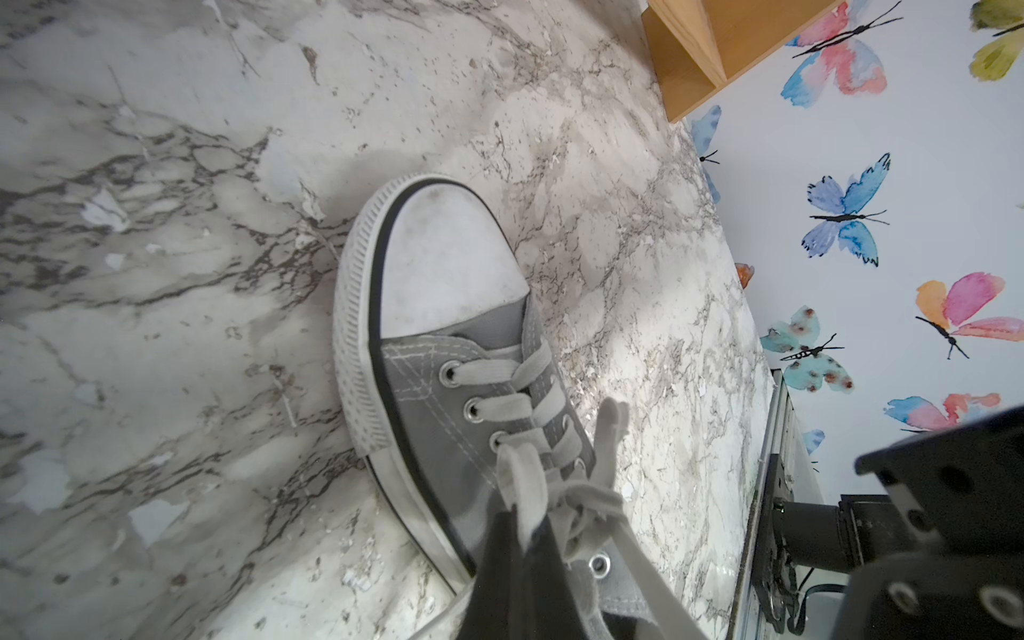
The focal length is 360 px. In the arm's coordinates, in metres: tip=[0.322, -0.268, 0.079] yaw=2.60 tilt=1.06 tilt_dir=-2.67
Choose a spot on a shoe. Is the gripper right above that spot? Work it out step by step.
Shoe: pixel (471, 438)
Going straight down, the gripper lands at: (434, 516)
Error right in the picture ≈ 0.009 m
Error up in the picture ≈ 0.024 m
Picture right, in the arm's axes = (cos(yaw), sin(yaw)) = (cos(2.60), sin(2.60)) = (-0.857, 0.516)
Picture up, in the arm's axes = (-sin(yaw), cos(yaw)) = (-0.516, -0.857)
Move = error right * picture right + error up * picture up = 0.009 * (-0.857, 0.516) + 0.024 * (-0.516, -0.857) = (-0.020, -0.016) m
Goal = tip + move = (0.322, -0.268) + (-0.020, -0.016) = (0.302, -0.284) m
Distance to move = sqrt((-0.020)^2 + (-0.016)^2) = 0.026 m
Lined up (within 0.02 m)? 0.026 >= 0.02, so no
